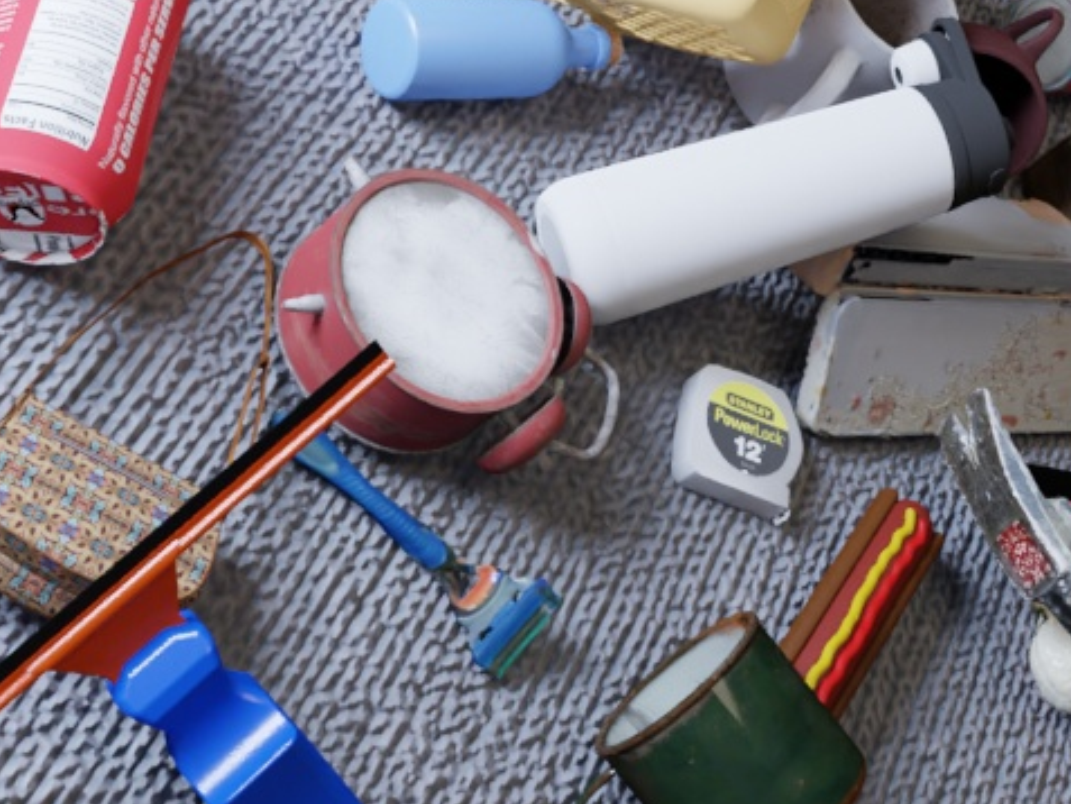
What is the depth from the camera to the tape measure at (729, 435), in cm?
96.9
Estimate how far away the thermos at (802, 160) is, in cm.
97.3
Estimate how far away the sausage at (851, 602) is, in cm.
94.4
